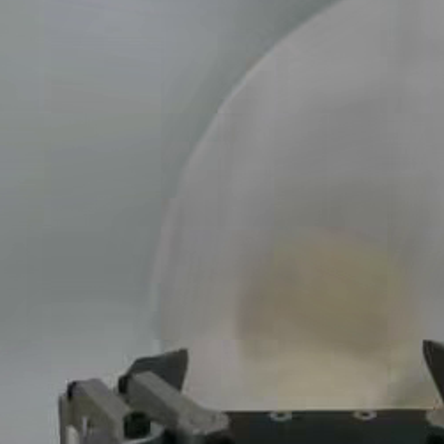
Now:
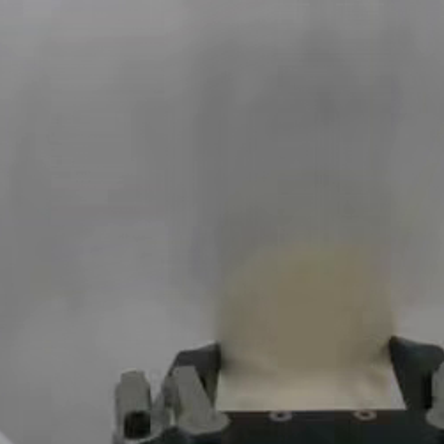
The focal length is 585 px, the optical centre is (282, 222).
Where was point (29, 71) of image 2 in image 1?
[279, 209]
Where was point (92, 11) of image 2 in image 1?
[340, 169]
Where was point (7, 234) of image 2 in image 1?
[230, 339]
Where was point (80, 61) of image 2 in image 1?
[320, 207]
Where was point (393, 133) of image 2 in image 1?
out of view
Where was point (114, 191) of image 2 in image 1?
[321, 318]
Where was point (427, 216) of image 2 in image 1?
out of view
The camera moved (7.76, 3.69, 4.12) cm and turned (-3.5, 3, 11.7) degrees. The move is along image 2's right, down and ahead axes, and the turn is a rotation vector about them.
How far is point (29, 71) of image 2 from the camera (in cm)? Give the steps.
Same point in image 1: (279, 209)
Lens distortion: small
With the camera's turn undone = (279, 209) rotated by (3.5, -3, -11.7) degrees = (242, 177)
Disparity in x = 242 - 29 = 213 px
Pixels from centre = 242 - 282 = -40 px
Depth = (focal length * move right - pixels from centre * move ahead) / disparity = (585 * 7.76 - (-40) * 4.12) / 213 = (4539.6 - (-164.8)) / 213 = 4704.4 / 213 = 22.1 cm
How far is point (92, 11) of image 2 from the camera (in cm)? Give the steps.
Same point in image 1: (340, 169)
Lens distortion: small
With the camera's turn undone = (340, 169) rotated by (3.5, -3, -11.7) degrees = (294, 126)
Disparity in x = 294 - 92 = 202 px
Pixels from centre = 294 - 282 = 12 px
Depth = (focal length * move right - pixels from centre * move ahead) / disparity = (585 * 7.76 - 12 * 4.12) / 202 = (4539.6 - 49.44) / 202 = 4490.16 / 202 = 22.2 cm
